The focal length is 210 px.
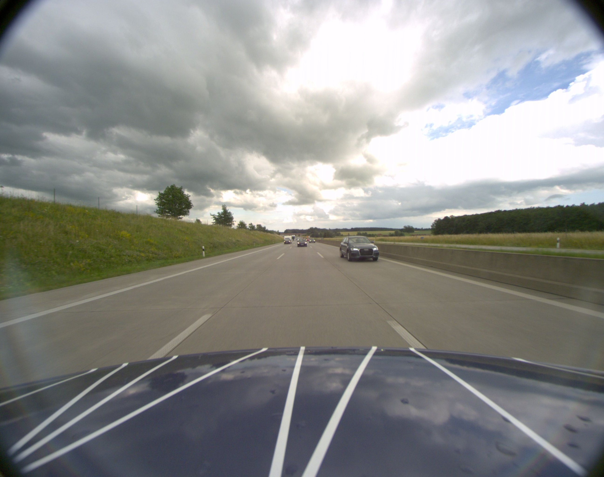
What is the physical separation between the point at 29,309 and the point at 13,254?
8.41 m

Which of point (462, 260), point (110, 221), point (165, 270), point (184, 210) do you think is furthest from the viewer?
point (184, 210)

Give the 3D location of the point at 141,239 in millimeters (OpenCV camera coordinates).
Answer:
(-15497, -142, 20279)

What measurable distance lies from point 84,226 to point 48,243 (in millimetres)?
5236

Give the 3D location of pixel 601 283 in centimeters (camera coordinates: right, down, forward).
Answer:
(601, 85, 428)

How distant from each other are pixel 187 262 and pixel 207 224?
33909 mm

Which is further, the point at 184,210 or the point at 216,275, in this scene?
the point at 184,210

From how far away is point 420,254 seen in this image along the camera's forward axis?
10969 mm

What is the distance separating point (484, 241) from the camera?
108 ft

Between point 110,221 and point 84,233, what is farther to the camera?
point 110,221

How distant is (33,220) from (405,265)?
23.7 metres

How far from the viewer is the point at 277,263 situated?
550 inches

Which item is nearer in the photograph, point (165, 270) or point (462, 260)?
point (462, 260)

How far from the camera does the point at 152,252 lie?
18310 mm

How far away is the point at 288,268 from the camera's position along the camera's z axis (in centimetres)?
1176

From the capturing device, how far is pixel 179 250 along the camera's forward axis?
21913 mm

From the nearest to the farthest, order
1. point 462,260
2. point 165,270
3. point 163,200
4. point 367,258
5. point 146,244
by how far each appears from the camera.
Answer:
point 462,260
point 165,270
point 367,258
point 146,244
point 163,200

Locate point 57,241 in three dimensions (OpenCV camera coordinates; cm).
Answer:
(-1554, 5, 1343)

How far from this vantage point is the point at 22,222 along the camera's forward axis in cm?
1345

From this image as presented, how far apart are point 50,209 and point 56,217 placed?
0.79 meters

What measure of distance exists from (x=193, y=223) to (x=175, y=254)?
22.4m

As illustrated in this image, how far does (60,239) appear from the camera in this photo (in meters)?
13.7

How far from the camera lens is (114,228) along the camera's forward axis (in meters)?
19.3
